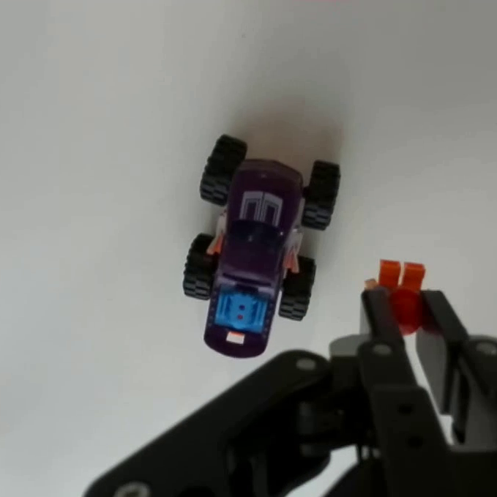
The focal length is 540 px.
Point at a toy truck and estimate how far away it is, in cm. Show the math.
Position in the image: (248, 271)
Opposite edges: (226, 354), (275, 161)
Size in the image = √((275 − 226)² + (354 − 161)²) = 199 px
Physical size ≈ 7.7 cm
Depth = focal length × physical size ÷ size in the image = 540 × 7.7 ÷ 199 = 20.9 cm
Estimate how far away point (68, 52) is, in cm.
22.3
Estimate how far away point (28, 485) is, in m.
0.287
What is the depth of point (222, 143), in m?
0.214
